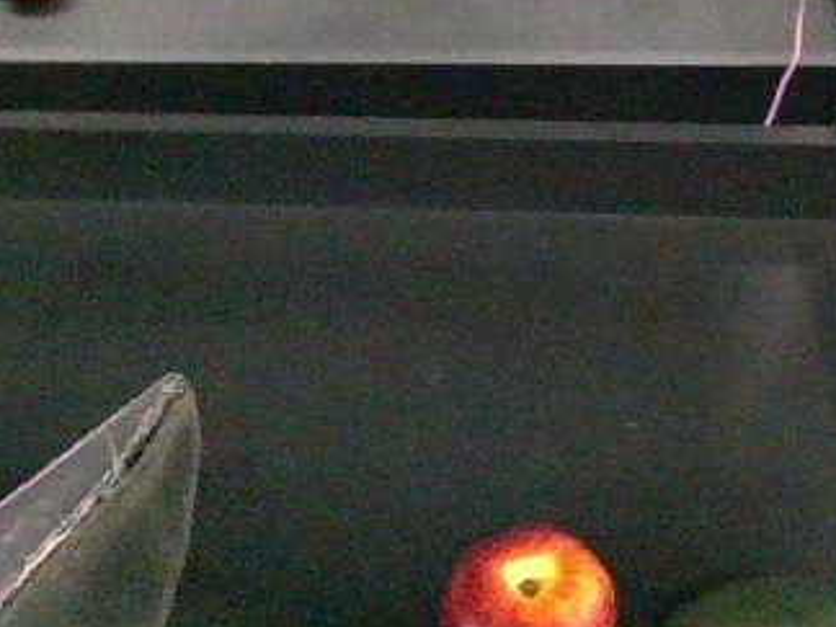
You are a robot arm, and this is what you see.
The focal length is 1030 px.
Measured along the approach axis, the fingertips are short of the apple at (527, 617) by 8.6 in.
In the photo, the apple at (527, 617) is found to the left of the gripper.
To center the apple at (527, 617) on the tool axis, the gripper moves 0.5 in left and 12.5 in down.
